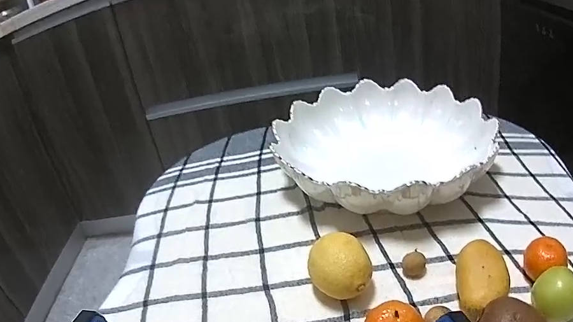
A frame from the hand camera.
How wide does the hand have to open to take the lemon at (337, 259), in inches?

2.1 inches

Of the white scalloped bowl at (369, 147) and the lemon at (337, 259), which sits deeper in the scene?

The white scalloped bowl

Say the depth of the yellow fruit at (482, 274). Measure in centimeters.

28.7 centimeters

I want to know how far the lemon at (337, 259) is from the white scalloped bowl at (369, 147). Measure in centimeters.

26.8 centimeters

